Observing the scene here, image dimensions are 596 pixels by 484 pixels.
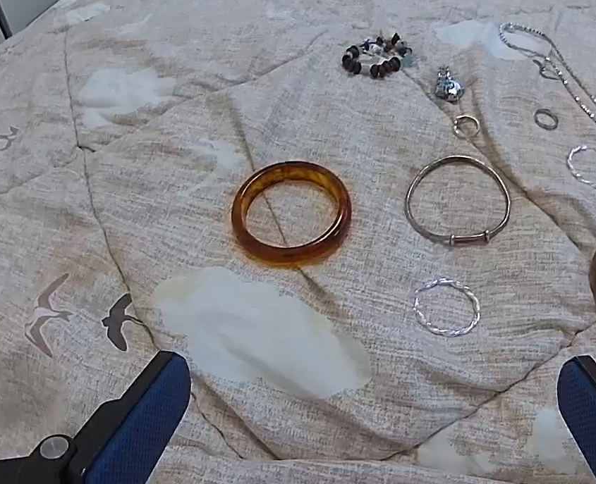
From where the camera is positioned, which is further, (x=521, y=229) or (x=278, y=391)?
(x=521, y=229)

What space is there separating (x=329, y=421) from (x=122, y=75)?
35.1 centimetres

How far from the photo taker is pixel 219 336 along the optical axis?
0.228 m

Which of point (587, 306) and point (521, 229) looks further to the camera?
point (521, 229)

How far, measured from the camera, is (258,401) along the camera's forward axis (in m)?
0.208

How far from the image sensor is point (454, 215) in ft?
0.859

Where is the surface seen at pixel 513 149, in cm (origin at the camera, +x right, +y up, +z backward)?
(14.9, 6.5, -27.2)

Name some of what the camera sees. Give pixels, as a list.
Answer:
- silver bangle (458, 199)
- silver chain (562, 76)
- beaded bracelet (376, 49)
- amber bangle (292, 215)

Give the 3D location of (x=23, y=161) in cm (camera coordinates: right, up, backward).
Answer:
(-25.6, 6.9, -33.7)

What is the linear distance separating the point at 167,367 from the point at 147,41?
0.395m

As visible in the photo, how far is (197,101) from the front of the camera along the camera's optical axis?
335mm

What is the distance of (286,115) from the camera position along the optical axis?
31.5cm

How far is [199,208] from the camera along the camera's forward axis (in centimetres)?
28.5

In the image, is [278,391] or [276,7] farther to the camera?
[276,7]

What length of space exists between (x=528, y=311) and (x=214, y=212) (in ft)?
0.662

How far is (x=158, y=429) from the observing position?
92mm

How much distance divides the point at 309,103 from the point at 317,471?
0.252 metres

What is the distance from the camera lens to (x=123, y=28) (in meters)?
0.433
